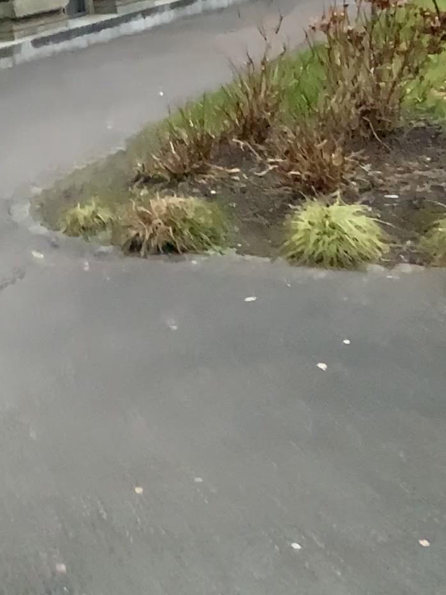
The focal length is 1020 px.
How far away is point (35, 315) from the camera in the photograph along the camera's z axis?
426cm

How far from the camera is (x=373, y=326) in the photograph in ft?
13.1

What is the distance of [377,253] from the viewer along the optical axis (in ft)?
15.3

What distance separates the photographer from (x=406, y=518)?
277 cm

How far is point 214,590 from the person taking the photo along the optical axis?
8.30ft

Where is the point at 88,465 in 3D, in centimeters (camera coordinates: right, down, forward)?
(-40, 50, 310)

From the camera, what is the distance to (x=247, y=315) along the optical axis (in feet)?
13.6

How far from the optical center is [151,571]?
2612mm

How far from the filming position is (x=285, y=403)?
3.41 metres

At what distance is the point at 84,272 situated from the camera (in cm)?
474
